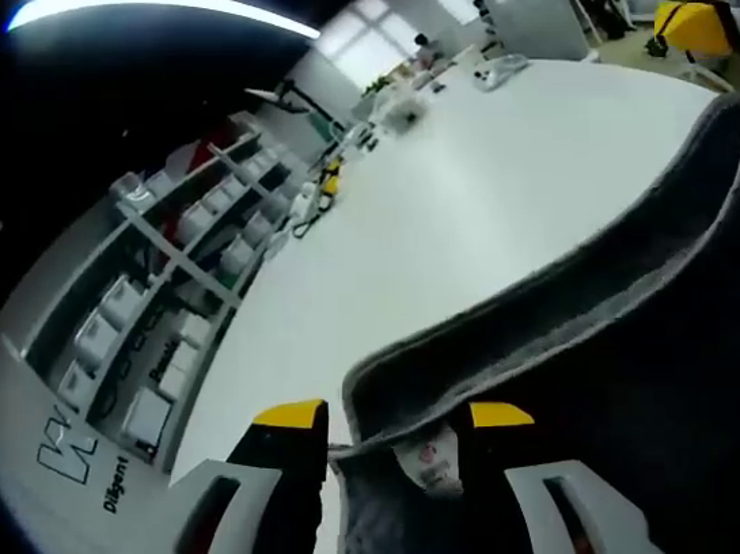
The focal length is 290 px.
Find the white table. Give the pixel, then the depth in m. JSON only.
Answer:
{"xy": [465, 205], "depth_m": 0.270}

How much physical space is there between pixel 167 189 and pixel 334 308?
2709 mm

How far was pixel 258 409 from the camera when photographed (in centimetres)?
33.5

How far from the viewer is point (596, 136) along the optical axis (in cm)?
17.1

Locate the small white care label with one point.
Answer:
[427,460]

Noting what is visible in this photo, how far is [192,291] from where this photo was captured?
2492 mm

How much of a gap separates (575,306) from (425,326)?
11.0 cm

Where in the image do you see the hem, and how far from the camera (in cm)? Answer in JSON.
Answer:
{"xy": [534, 304], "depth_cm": 13.1}

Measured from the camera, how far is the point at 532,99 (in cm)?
29.7

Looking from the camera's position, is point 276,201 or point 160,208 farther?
point 276,201

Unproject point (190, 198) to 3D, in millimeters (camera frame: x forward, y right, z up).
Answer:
(2848, -2128, 905)

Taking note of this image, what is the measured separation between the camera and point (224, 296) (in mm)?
2120

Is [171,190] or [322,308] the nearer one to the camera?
[322,308]

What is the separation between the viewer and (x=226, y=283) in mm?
2617

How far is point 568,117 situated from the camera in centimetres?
21.7

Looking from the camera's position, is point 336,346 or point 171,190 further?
point 171,190

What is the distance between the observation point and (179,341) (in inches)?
84.40

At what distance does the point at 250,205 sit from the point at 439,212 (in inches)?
151.15

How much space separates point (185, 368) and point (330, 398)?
7.099 ft

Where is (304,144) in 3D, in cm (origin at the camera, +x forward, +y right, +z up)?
(495.9, -125.8, 248.4)
